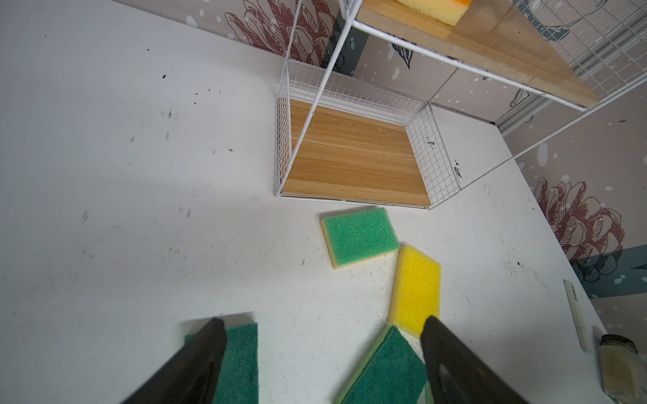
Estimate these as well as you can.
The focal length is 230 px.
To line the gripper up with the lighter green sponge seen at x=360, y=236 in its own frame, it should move 62 millimeters to the right and 116 millimeters down.
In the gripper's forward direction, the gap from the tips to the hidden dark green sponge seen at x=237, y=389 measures 57 millimeters.
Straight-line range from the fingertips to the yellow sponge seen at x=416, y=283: 294 millimeters.
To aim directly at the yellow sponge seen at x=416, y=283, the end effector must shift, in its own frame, down.
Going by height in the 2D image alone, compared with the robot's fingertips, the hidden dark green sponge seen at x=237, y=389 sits lower.
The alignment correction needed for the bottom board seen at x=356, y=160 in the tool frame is 67 millimeters to the right and 44 millimeters down.
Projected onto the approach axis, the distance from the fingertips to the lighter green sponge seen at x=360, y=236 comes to 220 millimeters.
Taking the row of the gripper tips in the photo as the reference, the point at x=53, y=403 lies below it.
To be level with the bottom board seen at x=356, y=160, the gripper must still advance 339 millimeters.
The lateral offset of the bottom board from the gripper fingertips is 67 millimeters to the right.
